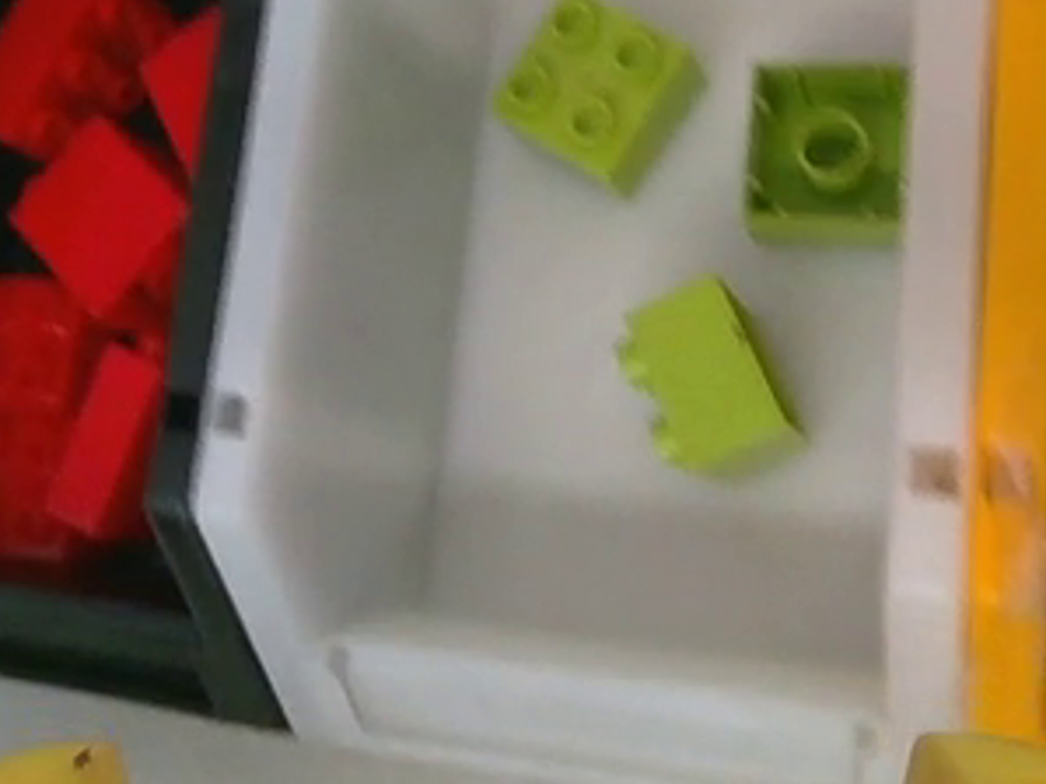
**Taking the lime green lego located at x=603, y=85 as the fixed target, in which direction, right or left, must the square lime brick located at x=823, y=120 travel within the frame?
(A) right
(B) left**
B

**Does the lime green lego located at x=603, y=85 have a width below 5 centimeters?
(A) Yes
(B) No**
A

